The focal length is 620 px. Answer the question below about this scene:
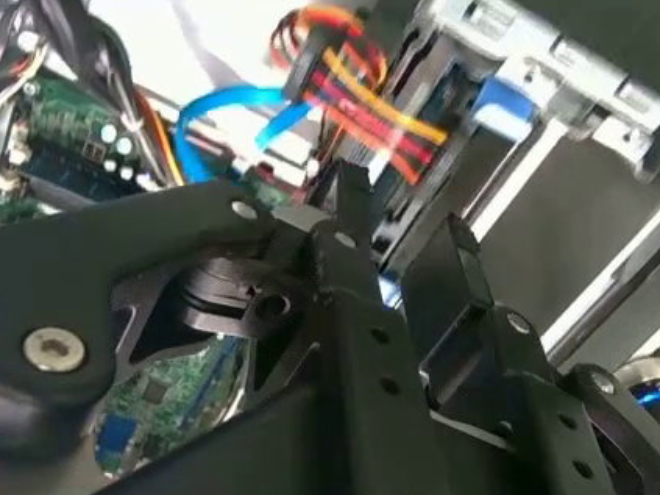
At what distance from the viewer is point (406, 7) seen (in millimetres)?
149

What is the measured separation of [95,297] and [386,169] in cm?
13.1

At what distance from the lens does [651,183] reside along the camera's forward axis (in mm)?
180

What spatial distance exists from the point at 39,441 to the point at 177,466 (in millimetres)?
15

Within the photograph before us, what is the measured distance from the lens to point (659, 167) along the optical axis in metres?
0.175

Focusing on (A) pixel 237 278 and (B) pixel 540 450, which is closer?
(B) pixel 540 450

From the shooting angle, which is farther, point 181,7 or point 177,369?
point 177,369

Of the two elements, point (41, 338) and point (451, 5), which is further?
point (451, 5)

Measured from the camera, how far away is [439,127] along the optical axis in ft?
0.618

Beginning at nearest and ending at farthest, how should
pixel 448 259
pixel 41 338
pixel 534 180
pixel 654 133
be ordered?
pixel 41 338, pixel 448 259, pixel 654 133, pixel 534 180

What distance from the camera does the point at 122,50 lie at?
0.259 metres

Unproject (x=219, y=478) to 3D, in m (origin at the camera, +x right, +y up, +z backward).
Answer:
(-0.012, -0.025, -0.067)

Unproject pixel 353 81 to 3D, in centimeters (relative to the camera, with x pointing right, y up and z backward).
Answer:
(0.7, 4.7, -17.8)

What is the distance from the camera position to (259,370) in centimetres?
11.5

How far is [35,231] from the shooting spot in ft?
0.273

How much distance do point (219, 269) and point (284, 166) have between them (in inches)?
9.98

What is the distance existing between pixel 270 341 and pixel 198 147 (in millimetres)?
198

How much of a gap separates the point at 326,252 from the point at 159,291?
0.096 ft

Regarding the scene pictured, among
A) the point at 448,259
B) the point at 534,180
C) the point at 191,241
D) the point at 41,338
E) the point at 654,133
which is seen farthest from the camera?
the point at 534,180

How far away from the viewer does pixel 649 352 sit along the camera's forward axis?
431mm

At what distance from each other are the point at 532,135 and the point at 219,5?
0.195 m

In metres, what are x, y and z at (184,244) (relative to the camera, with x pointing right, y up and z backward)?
(-0.022, 0.000, -0.096)

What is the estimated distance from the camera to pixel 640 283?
188 mm
